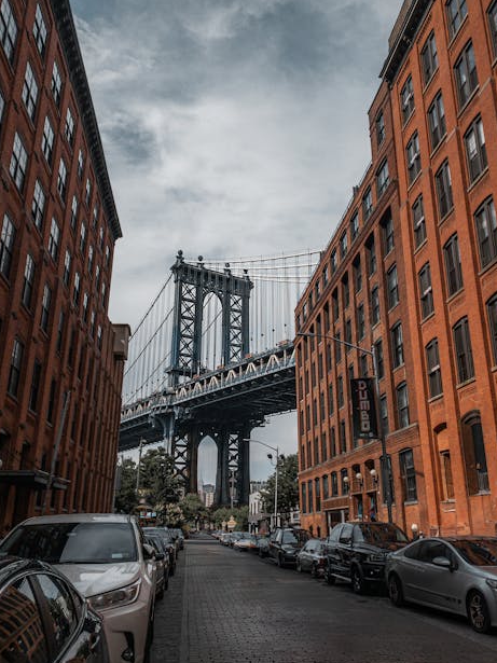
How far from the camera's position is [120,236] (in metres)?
47.6

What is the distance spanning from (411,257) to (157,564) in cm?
1945

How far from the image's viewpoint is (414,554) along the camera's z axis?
1212 cm

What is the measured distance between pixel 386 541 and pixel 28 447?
52.9ft

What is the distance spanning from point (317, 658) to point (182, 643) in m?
2.19

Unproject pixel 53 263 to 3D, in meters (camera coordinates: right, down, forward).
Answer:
(-9.17, -3.19, 28.19)

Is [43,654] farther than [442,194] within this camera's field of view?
No

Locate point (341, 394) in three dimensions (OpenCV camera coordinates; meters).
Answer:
(6.34, 4.27, 40.73)

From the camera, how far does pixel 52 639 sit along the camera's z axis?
9.55 feet

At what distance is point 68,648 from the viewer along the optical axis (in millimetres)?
3041

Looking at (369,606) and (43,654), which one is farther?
(369,606)

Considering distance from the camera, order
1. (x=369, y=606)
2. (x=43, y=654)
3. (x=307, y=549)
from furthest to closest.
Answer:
1. (x=307, y=549)
2. (x=369, y=606)
3. (x=43, y=654)

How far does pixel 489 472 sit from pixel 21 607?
1935cm

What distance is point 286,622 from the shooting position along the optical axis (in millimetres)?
10363

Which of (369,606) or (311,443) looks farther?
(311,443)

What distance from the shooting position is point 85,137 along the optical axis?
3497 cm

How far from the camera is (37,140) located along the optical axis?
2502 cm

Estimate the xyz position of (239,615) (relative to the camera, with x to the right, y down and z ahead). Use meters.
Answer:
(-0.17, 5.47, 11.47)

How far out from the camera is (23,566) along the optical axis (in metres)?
3.08

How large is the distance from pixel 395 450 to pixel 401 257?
958 centimetres

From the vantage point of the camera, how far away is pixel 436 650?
8.04 meters

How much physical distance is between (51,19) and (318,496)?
35.7 metres

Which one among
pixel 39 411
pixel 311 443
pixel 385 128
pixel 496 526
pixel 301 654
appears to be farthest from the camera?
pixel 311 443
